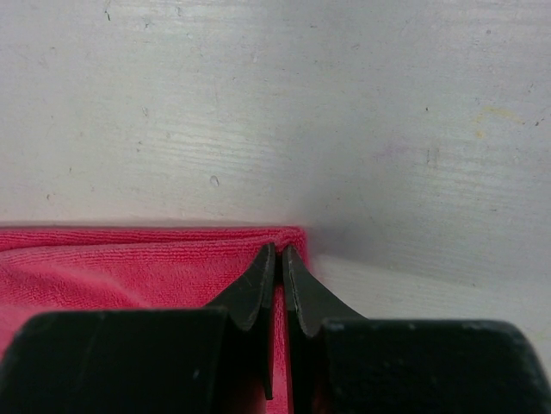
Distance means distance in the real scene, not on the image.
straight-line distance the point at column 193, row 297 to the point at column 92, row 73 ... 11 cm
distance from camera to the point at column 193, row 297 ... 18 cm
depth of the point at column 374, row 196 ... 14 cm
3D distance between the point at column 176, row 151 and the point at column 374, row 196 ... 9 cm
